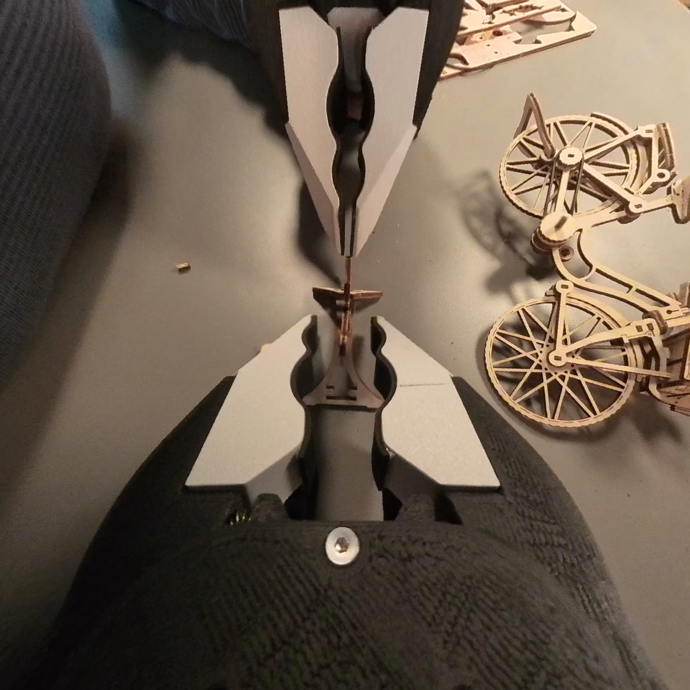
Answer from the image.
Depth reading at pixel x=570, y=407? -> About 5.8 in
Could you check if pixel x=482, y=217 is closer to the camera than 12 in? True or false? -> True
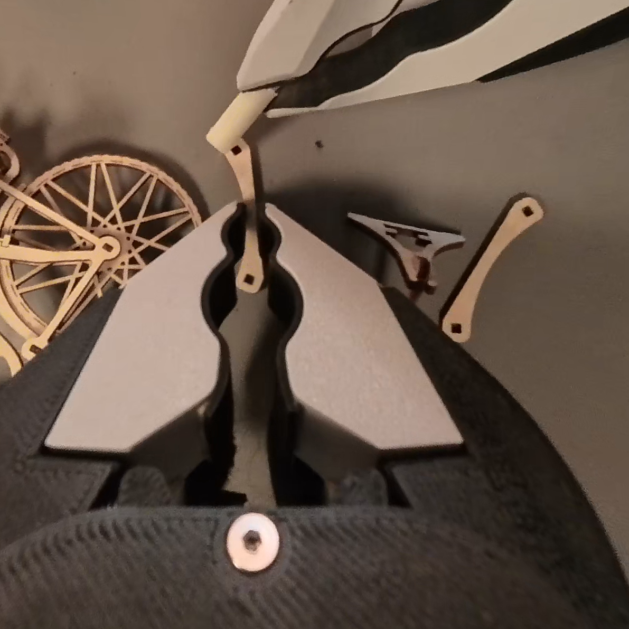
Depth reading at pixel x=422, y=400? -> About 3.1 in
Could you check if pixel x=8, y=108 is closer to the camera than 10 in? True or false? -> True
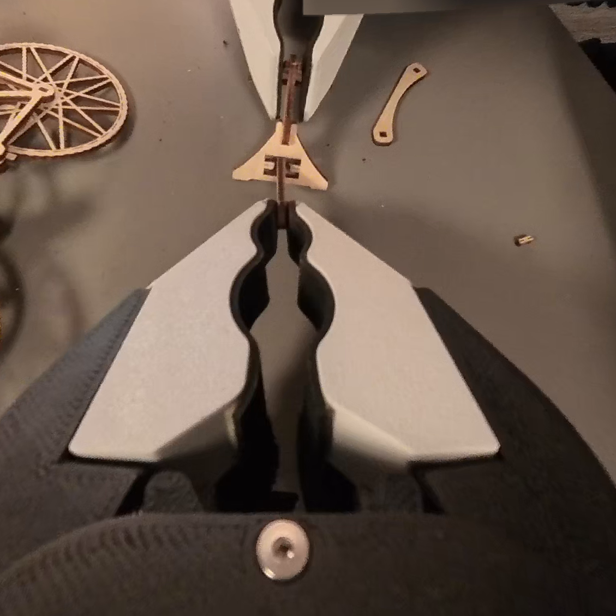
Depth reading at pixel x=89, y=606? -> About 1.9 in
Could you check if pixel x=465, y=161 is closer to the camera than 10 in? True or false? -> True
